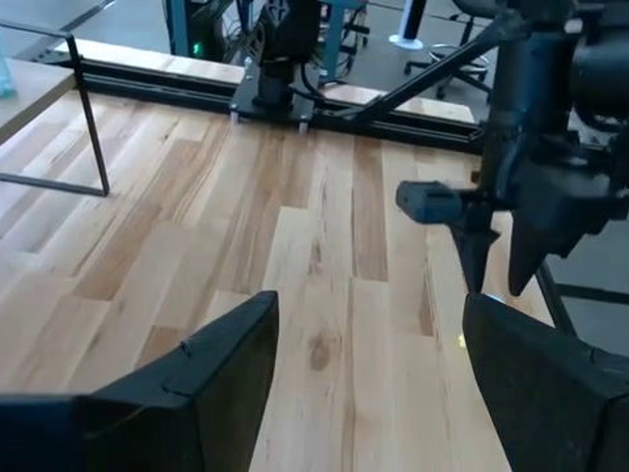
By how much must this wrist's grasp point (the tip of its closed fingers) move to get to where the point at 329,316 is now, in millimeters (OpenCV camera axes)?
(-1, 60, 312)

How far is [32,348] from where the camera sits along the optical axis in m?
0.364

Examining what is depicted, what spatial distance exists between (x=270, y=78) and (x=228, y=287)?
1.167 feet

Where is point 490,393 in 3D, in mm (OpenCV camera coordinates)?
(38, 34, 89)

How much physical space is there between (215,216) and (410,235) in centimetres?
23.6

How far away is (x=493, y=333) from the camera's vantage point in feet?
0.286

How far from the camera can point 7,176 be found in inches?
20.21

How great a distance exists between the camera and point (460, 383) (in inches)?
15.06

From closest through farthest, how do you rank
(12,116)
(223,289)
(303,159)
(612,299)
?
1. (12,116)
2. (223,289)
3. (303,159)
4. (612,299)

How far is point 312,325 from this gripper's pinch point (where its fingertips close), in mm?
310

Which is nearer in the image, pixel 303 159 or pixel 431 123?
pixel 303 159

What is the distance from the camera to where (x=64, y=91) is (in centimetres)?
40.2

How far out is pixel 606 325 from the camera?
156.1cm

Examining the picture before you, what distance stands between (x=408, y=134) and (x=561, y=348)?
64.0 cm

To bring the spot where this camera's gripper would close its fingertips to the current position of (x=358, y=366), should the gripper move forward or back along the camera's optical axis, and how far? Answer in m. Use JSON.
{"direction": "forward", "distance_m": 0.275}

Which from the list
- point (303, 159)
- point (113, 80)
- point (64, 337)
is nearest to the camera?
point (64, 337)

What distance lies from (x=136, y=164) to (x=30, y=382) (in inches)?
11.76

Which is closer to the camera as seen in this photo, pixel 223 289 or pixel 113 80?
pixel 223 289

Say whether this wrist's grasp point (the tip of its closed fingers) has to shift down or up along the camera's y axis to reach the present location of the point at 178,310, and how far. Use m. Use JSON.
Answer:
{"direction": "down", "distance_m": 0.050}

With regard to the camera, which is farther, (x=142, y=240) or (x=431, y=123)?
(x=431, y=123)

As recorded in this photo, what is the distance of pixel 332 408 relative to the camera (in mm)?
354

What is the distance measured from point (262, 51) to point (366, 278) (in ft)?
1.219

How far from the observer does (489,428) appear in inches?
13.97

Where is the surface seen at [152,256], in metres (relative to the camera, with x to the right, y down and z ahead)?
(-0.167, 0.021, 0.451)

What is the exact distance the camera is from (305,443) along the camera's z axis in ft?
1.089

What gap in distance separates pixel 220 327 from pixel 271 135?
1.948ft

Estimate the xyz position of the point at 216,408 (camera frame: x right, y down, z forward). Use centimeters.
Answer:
(-1.5, 2.7, 6.6)
